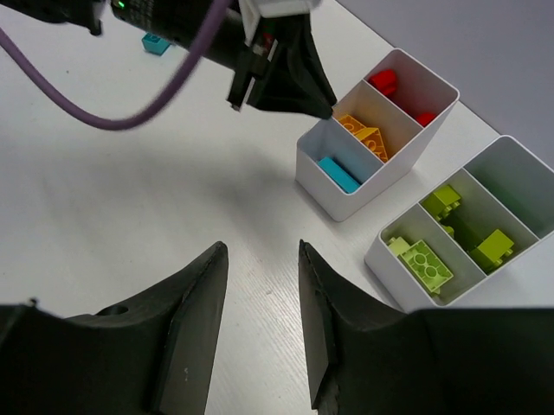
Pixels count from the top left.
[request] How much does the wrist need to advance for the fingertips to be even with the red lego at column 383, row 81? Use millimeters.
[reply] About 287 millimeters
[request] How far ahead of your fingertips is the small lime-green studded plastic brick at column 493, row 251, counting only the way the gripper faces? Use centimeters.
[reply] About 8.7 centimeters
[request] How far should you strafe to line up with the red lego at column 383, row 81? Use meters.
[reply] 0.129 meters right
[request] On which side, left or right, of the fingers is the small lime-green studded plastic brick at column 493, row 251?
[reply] Right
